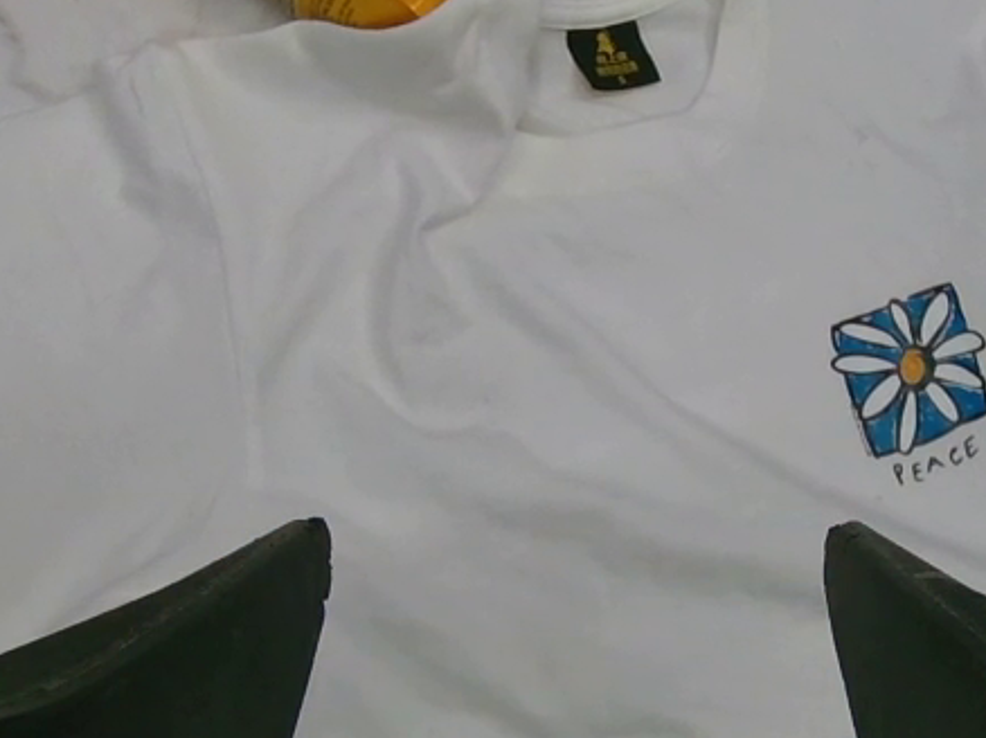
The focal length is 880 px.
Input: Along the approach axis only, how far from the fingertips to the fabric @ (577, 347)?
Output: About 7.4 inches
